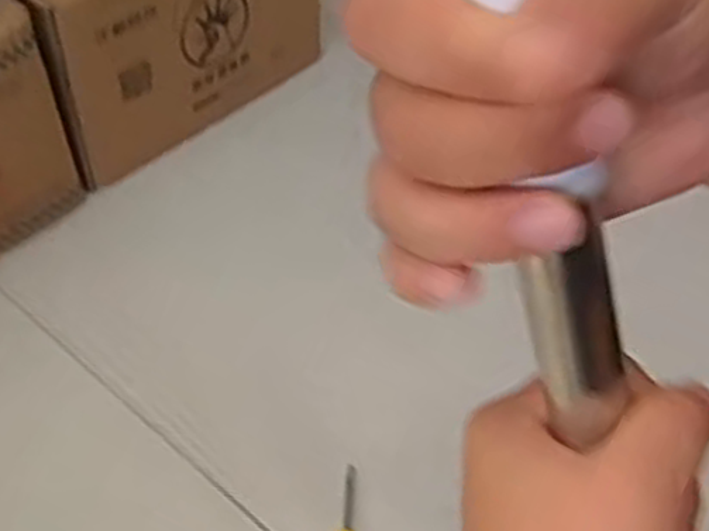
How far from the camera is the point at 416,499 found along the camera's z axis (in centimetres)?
77.8

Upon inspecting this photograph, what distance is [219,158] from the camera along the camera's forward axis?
43.41 inches

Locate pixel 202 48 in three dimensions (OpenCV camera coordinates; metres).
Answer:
(-0.156, -0.224, 1.024)

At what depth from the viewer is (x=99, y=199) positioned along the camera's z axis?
103.6 cm

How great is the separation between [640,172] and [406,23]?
0.080 m

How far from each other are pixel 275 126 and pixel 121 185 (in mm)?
187

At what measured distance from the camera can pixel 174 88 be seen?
40.80 inches

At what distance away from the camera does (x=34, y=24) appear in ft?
2.882

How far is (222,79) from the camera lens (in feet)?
3.510

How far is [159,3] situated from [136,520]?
1.575ft

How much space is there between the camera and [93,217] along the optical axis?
103.3 centimetres

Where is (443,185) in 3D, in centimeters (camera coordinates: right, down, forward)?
(1.8, -1.6, 20.3)

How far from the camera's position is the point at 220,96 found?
1.078 metres

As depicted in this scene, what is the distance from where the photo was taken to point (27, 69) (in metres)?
0.888

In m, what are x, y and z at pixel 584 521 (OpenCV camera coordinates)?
(0.054, 0.060, 0.235)
